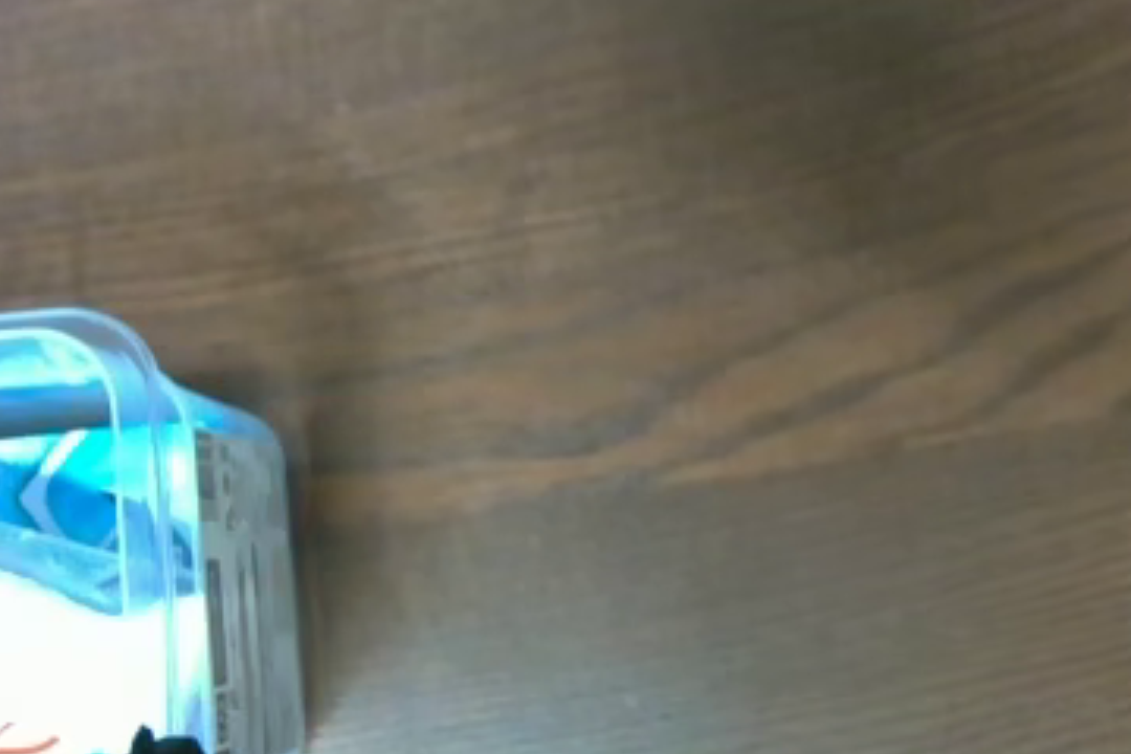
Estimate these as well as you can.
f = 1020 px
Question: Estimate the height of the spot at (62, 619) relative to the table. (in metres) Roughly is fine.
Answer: 0.06

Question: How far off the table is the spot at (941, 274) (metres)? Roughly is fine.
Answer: 0.00

